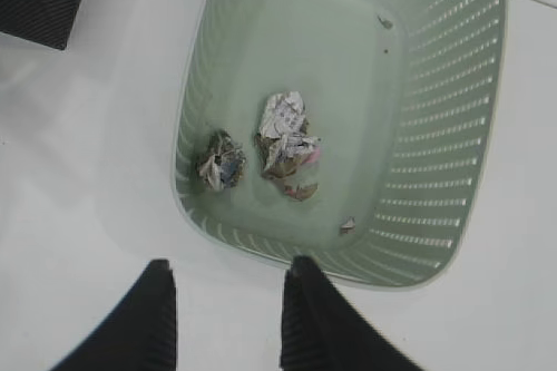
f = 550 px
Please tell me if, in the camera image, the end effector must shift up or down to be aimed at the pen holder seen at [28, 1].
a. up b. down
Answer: a.
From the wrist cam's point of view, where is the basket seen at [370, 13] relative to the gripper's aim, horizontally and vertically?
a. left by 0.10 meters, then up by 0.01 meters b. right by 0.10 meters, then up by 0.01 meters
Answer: b.
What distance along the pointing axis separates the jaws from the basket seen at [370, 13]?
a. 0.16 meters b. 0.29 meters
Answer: b.
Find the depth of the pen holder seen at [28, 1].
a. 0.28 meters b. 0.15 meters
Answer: a.
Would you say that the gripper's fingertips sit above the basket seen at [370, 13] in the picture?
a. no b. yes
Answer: a.
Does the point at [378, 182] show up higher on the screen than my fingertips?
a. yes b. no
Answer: a.
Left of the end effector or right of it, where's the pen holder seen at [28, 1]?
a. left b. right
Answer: a.
